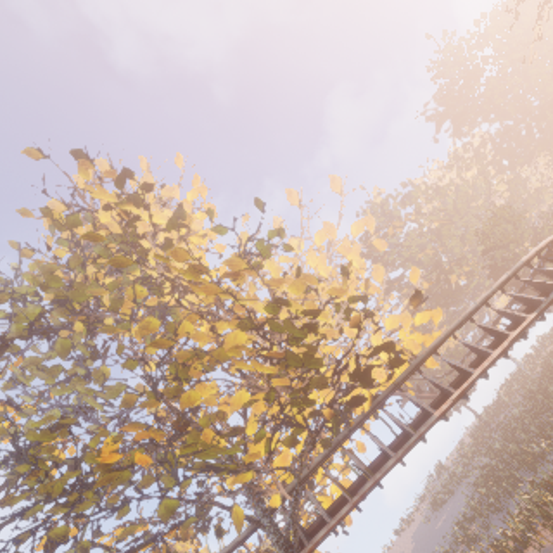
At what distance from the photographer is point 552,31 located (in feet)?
198

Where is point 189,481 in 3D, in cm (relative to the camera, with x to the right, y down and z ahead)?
(-209, 495, 1303)

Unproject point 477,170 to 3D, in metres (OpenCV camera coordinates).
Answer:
(22.99, -11.90, 63.36)

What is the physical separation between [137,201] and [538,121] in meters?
51.3

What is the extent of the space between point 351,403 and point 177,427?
17.9 ft

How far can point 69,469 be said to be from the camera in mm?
20591

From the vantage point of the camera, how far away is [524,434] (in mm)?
34678

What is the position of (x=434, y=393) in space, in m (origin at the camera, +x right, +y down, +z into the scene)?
(11.10, 8.28, 38.00)

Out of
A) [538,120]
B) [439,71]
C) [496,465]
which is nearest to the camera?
[496,465]

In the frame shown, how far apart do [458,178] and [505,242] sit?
22364 millimetres

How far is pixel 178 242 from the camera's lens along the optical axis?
2041cm

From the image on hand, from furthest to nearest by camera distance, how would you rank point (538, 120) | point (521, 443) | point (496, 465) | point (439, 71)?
1. point (439, 71)
2. point (538, 120)
3. point (496, 465)
4. point (521, 443)

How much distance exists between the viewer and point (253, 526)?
16886 mm

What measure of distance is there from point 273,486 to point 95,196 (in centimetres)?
1328

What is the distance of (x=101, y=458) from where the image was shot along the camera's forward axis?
1242 cm

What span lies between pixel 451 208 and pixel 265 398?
48.6 m

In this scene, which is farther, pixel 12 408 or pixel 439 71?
pixel 439 71

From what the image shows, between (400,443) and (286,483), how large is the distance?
7201mm

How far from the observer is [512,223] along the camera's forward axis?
4342 centimetres

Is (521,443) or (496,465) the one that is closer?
(521,443)

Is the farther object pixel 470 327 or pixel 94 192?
pixel 470 327

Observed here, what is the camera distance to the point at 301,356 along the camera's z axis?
1426cm

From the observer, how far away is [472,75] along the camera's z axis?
62663 millimetres
